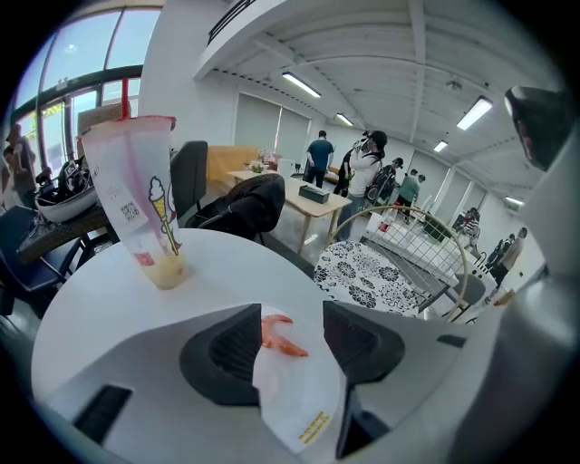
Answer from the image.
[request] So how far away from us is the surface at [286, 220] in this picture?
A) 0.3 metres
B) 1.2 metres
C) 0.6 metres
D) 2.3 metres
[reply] D)
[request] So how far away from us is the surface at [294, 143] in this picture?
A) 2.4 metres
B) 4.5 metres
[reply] B)
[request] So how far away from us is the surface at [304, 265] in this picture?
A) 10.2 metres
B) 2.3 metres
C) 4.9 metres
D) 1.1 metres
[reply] D)
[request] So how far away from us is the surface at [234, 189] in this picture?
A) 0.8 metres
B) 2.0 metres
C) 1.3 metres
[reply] A)
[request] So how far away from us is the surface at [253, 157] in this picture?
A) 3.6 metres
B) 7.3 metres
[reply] A)
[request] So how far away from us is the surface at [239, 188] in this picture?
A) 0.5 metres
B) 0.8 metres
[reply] B)
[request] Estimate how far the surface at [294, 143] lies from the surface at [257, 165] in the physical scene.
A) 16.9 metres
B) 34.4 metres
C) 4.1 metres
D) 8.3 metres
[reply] C)
